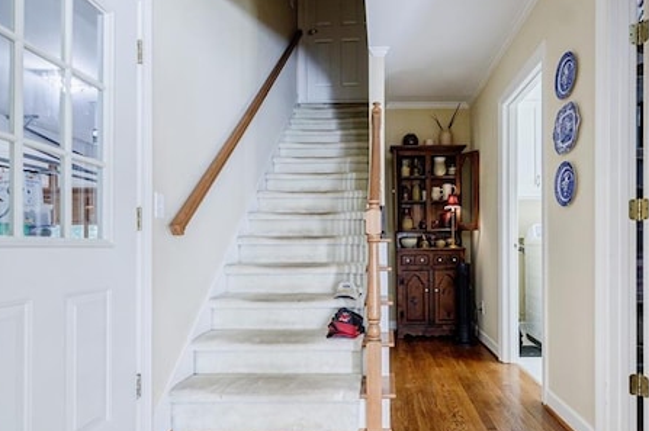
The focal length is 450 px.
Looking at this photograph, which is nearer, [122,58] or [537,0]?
[122,58]

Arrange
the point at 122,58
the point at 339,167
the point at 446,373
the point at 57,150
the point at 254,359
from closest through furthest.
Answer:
the point at 57,150, the point at 122,58, the point at 254,359, the point at 446,373, the point at 339,167

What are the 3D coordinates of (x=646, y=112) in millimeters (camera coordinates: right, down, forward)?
(1282, -409, 1689)

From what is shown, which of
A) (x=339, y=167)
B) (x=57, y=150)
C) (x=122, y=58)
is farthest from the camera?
(x=339, y=167)

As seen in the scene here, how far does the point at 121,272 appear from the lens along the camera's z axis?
1.83 metres

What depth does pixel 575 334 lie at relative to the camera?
1968 millimetres

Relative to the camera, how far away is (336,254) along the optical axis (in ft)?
10.2

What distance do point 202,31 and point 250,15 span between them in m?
1.01

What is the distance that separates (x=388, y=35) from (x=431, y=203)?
70.2 inches

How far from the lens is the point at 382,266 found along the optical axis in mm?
2427

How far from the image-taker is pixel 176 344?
2.25 metres

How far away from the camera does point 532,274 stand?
13.7 ft

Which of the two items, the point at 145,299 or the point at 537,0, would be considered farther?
the point at 537,0

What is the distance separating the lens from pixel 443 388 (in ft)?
8.81

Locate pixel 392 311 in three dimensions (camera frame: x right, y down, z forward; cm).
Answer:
(70, 98, 445)

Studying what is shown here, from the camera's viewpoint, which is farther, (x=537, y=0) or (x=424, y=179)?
(x=424, y=179)

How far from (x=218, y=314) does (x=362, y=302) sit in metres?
0.85

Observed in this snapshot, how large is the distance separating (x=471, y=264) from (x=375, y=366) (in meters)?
2.76

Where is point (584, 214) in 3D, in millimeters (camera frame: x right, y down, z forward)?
(1174, -7, 1915)

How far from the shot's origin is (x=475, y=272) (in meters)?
4.31

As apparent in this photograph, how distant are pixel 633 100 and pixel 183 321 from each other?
2.28 m

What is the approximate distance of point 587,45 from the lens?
1.93 m

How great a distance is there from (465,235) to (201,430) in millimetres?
3311
